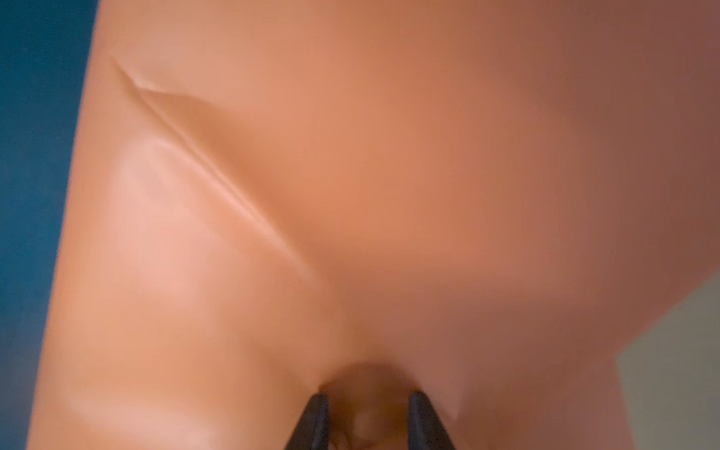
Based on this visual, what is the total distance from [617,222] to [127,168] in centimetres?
12.9

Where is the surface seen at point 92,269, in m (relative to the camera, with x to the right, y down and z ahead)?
(-0.070, 0.011, 0.088)

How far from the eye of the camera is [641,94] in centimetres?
9.1

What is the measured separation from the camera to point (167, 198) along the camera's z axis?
0.274 feet

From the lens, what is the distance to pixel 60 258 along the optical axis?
0.090m

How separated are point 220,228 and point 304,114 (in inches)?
1.33

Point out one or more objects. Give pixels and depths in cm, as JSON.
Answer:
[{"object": "folded orange paper sheet", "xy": [391, 163], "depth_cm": 8.7}]

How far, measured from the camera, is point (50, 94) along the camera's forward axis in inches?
3.51

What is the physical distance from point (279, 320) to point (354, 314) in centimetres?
2.0

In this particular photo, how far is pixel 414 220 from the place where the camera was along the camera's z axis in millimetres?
91

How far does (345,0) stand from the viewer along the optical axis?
0.083 metres

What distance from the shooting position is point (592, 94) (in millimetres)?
91

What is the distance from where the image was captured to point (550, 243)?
0.307 feet

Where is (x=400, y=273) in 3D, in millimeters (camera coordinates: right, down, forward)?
(11, 12, 93)

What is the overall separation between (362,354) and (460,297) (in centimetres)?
3.1
